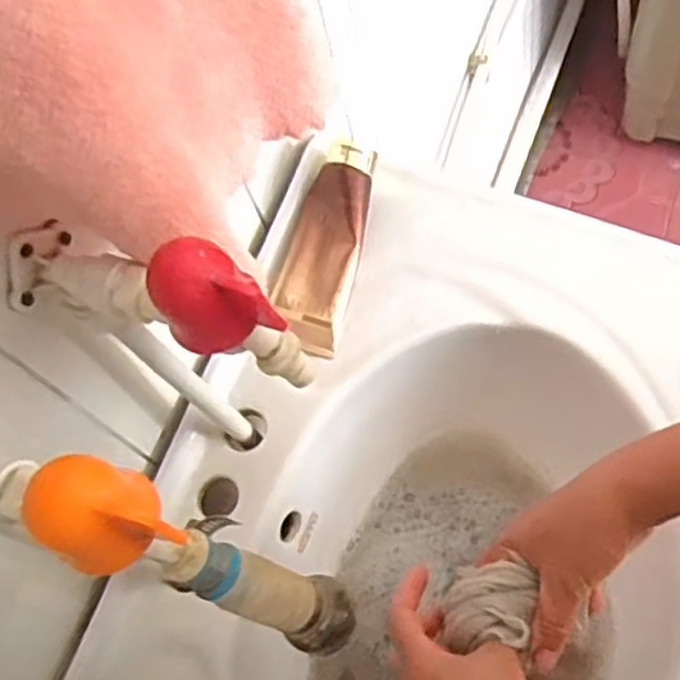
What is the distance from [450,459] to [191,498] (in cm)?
21.2

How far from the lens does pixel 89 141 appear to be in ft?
0.995

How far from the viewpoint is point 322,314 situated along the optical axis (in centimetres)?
58.0

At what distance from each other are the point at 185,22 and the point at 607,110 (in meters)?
1.425

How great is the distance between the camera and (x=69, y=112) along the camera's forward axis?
291mm

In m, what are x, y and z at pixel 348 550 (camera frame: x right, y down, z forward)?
(0.008, 0.169, 0.613)

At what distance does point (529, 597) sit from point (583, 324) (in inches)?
8.74

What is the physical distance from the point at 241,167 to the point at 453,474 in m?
0.308

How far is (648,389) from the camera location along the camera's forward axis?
54.6cm

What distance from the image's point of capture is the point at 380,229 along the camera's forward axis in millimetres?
614

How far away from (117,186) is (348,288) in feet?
0.919

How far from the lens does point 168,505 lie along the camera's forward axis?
542mm

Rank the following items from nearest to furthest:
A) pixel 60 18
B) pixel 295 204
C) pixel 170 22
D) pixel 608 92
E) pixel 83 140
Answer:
pixel 60 18 < pixel 83 140 < pixel 170 22 < pixel 295 204 < pixel 608 92

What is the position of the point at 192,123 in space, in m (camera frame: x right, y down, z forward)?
(-0.068, -0.102, 0.392)

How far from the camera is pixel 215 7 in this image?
0.386 metres

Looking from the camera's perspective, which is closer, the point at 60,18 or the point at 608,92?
the point at 60,18

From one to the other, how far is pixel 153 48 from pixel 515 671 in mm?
347

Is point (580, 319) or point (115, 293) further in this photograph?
point (580, 319)

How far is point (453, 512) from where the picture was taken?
612 millimetres

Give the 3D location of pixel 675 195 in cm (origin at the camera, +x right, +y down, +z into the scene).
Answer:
(66.2, -28.4, 151.0)

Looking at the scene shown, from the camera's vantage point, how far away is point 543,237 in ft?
1.968

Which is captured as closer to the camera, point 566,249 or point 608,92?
point 566,249

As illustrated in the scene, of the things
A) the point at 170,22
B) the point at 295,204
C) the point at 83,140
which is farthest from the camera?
the point at 295,204
